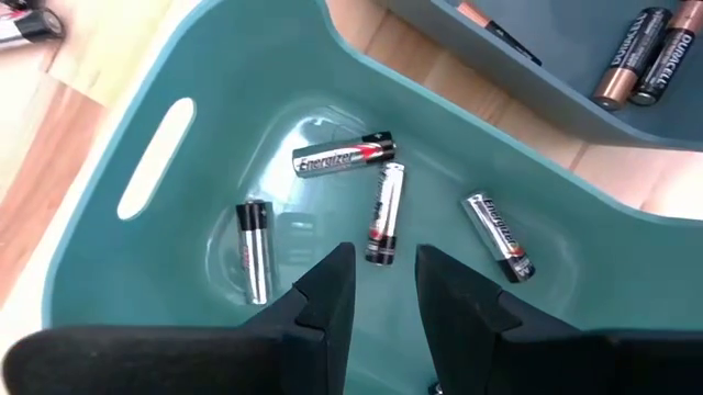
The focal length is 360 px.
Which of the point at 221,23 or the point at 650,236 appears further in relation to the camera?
the point at 650,236

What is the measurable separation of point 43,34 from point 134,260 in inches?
5.08

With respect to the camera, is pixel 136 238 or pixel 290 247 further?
pixel 290 247

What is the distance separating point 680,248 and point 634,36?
4.20 inches

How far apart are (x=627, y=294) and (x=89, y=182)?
0.21 meters

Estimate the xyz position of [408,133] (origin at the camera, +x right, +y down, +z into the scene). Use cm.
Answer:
(2.5, -3.2, 17.0)

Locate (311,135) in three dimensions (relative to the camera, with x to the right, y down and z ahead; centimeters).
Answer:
(-2.2, -3.3, 17.8)

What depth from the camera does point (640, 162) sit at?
0.602 ft

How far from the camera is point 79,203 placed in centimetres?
10.3

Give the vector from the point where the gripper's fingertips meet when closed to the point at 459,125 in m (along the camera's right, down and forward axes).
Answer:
(0.030, -0.048, 0.028)

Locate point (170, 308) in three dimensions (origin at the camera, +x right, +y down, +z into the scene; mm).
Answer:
(-77, 45, 147)

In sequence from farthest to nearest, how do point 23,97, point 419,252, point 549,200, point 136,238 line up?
point 23,97 > point 549,200 > point 136,238 > point 419,252

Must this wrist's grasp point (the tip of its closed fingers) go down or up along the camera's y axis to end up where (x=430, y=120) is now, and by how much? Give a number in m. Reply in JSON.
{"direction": "up", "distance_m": 0.052}

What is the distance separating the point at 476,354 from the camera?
0.07 m

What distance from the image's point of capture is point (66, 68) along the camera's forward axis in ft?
0.59

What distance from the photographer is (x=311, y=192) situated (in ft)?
0.59

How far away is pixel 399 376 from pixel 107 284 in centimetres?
14.1

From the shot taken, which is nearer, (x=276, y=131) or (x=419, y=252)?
(x=419, y=252)

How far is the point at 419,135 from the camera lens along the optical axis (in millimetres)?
167

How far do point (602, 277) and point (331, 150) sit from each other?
141mm

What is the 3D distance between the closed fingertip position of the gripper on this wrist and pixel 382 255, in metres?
0.06

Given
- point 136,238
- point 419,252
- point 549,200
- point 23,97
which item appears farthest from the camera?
point 23,97

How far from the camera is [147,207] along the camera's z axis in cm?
12.9

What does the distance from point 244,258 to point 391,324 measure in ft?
0.27

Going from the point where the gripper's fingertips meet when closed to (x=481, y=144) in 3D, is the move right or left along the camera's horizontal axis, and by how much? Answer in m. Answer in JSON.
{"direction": "right", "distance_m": 0.041}

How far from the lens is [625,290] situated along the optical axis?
0.500ft

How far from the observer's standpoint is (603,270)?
164 millimetres
